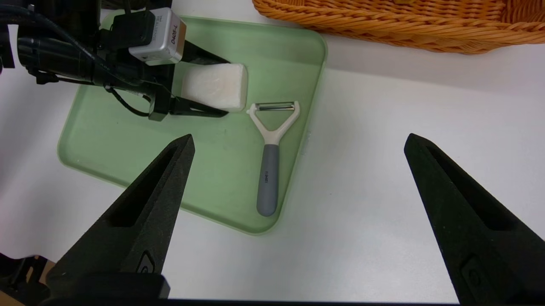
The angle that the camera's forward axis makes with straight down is 19°.
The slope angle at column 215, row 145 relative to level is 0°.
